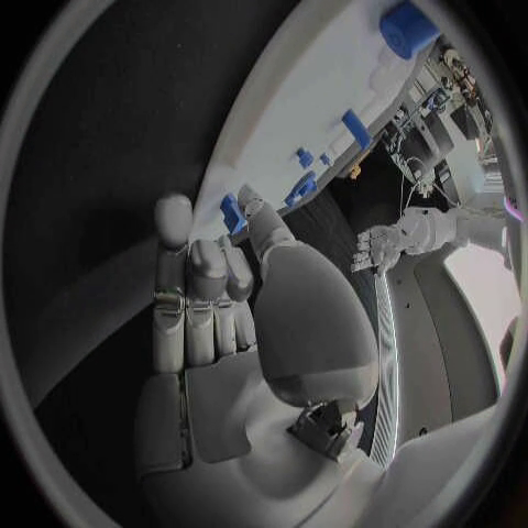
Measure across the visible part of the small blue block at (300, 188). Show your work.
Physical size ≈ 7.0 cm
Edges: (285, 198), (315, 179)
Apparent size = √((315 − 285)² + (198 − 179)²) = 36 px
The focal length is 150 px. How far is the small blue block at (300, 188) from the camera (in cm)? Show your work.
Distance from the camera = focal length × physical size / apparent size = 150 × 7.0 / 36 = 29.2 cm
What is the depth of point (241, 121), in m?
0.066
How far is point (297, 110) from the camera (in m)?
0.074
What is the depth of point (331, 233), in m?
1.548
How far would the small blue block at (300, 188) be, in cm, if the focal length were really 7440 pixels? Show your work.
Distance from the camera = focal length × physical size / apparent size = 7440 × 7.0 / 36 = 1446.7 cm
